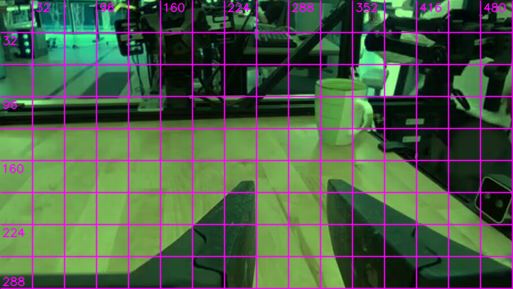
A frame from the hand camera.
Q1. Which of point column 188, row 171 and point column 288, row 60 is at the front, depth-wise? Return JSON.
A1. {"value": "point column 188, row 171"}

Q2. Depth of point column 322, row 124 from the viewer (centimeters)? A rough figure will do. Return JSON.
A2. {"value_cm": 67}

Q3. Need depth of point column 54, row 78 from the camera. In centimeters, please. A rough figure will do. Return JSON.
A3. {"value_cm": 456}

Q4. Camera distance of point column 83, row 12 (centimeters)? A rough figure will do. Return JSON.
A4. {"value_cm": 501}

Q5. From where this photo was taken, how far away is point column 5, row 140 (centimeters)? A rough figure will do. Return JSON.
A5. {"value_cm": 64}

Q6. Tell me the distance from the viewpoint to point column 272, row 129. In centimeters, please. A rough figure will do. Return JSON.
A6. {"value_cm": 75}

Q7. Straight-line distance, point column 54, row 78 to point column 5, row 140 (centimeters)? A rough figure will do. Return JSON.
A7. {"value_cm": 454}

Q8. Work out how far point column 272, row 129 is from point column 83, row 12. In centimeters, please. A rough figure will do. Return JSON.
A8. {"value_cm": 526}

